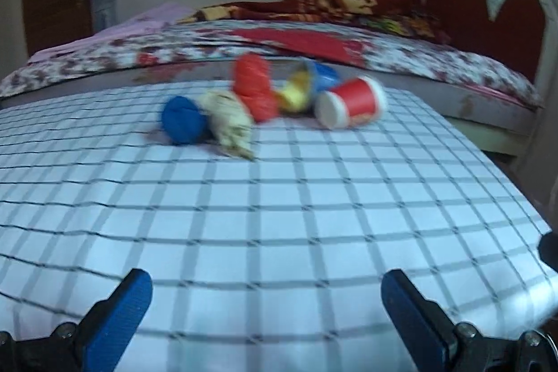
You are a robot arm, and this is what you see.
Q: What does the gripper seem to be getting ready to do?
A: Pick up an object from the table
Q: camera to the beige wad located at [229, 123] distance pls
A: I'd estimate 0.274 m.
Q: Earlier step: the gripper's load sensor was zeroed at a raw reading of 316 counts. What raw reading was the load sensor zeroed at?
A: 316 counts
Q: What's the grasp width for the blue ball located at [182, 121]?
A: Somewhere near 0.050 m.
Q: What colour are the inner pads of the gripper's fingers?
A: The inner pads are blue.
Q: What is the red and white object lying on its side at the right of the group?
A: A paper cup
